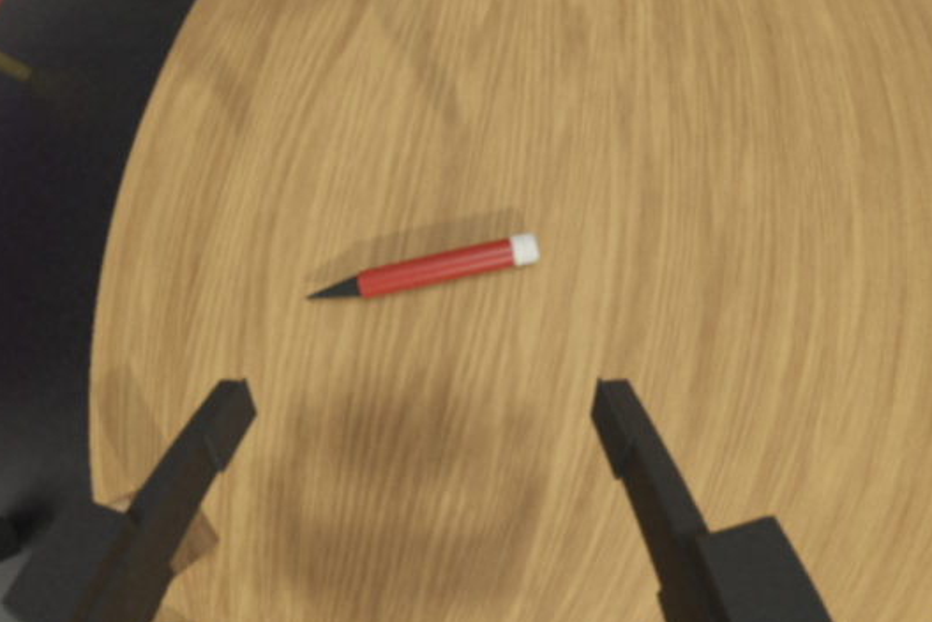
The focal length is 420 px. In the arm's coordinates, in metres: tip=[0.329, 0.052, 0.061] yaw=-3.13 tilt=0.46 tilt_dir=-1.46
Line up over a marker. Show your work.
Marker: at (435, 269)
Going straight down, the gripper lands at: (442, 363)
Gap right in the image ≈ -0.002 m
Gap up in the image ≈ 0.040 m
Image right, in the arm's axes = (cos(yaw), sin(yaw)) = (cos(-3.13), sin(-3.13)) = (-1.000, -0.012)
Image up, in the arm's axes = (-sin(yaw), cos(yaw)) = (0.012, -1.000)
Move = gap right * image right + gap up * image up = -0.002 * (-1.000, -0.012) + 0.040 * (0.012, -1.000) = (0.002, -0.040) m
Goal = tip + move = (0.329, 0.052) + (0.002, -0.040) = (0.331, 0.012) m
Length of the move = sqrt(0.002^2 + (-0.040)^2) = 0.040 m
Lined up before the move (within 0.02 m)? 0.040 >= 0.02, so no
